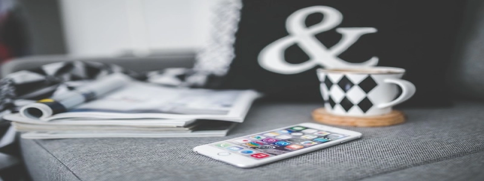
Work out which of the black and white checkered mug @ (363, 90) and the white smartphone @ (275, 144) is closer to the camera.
the white smartphone
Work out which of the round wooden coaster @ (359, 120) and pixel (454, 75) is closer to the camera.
the round wooden coaster @ (359, 120)
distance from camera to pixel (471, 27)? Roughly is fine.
about 624 mm
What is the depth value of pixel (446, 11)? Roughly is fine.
about 587 mm
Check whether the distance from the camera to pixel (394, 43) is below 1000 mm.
yes
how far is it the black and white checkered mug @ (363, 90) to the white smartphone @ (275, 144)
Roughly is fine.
about 131 mm
